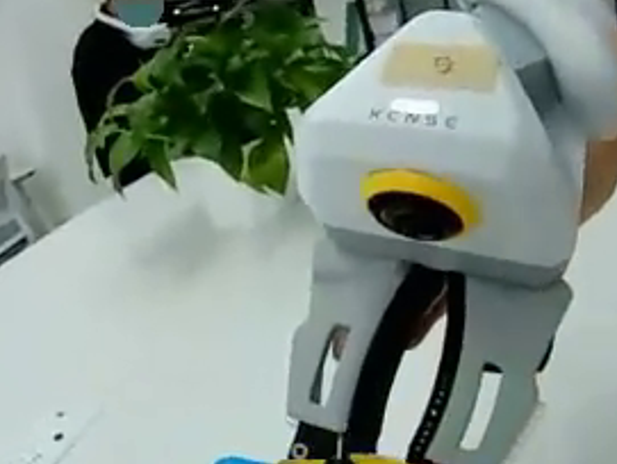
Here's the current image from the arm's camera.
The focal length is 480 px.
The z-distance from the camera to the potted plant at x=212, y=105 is 23.6 in.
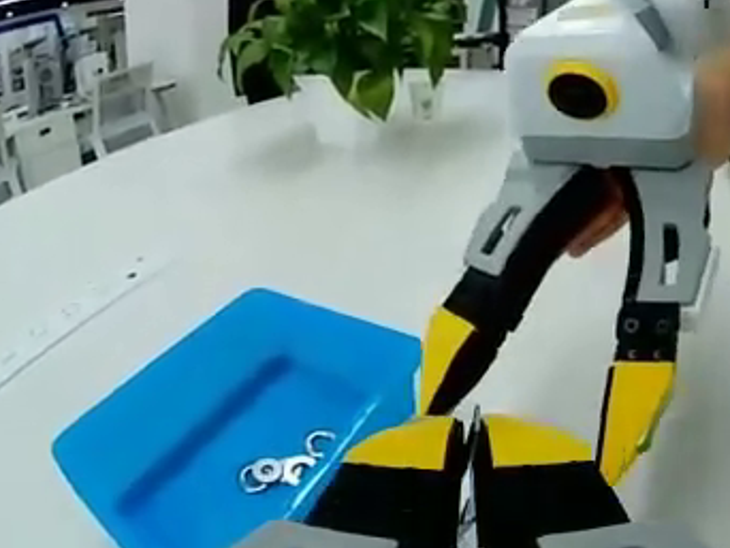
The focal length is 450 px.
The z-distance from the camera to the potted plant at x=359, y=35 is 22.7 in.
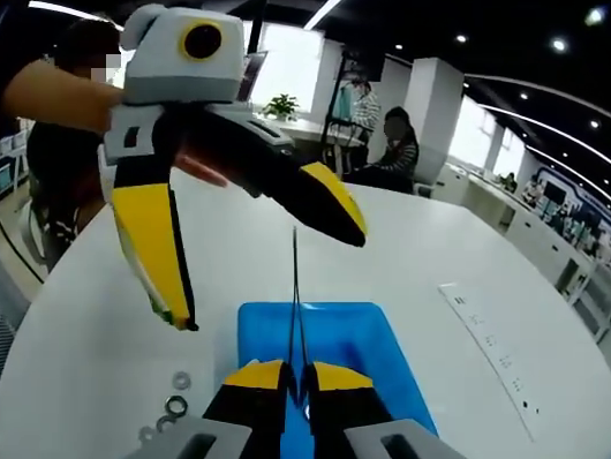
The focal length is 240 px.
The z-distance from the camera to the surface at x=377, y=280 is 12.6 in.
